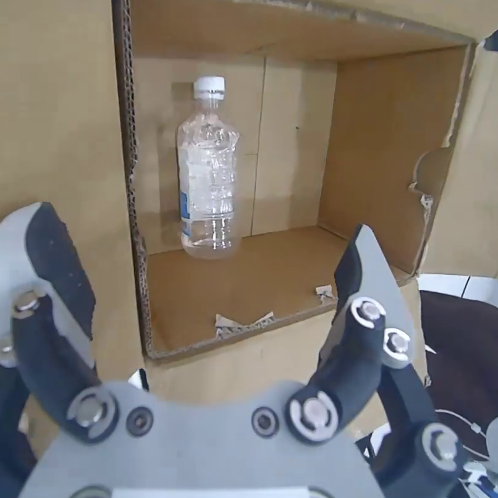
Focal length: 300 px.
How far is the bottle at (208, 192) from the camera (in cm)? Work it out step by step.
Actual size ≈ 18.2 cm
Opposite edges: (207, 76), (209, 258)
Apparent size = √((209 - 207)² + (258 - 76)²) = 182 px
Distance from the camera = focal length · actual size / apparent size = 300 · 18.2 / 182 = 30.0 cm
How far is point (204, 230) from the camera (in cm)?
30.9
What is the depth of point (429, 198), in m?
0.275
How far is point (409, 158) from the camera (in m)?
0.290
